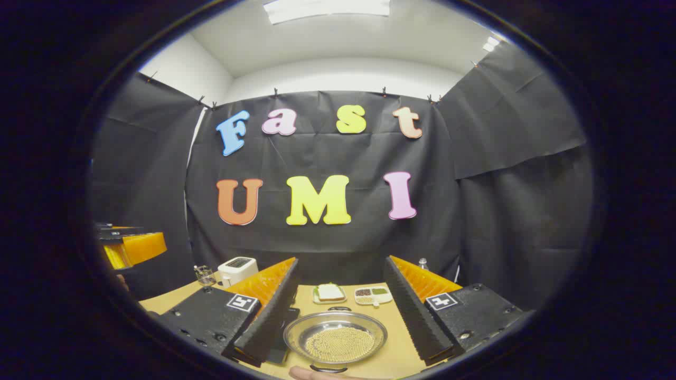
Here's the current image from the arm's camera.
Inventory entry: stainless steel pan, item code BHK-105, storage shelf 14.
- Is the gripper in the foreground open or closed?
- The gripper in the foreground is open.
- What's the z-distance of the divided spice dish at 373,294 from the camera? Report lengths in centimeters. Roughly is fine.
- 62 centimeters.
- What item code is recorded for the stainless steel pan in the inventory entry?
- The recorded item code is BHK-105.
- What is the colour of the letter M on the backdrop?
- The letter M is yellow.
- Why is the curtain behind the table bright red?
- The curtain behind the table is not red; it is black.
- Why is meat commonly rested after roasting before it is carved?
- Resting the meat helps it retain its juices when it is carved.
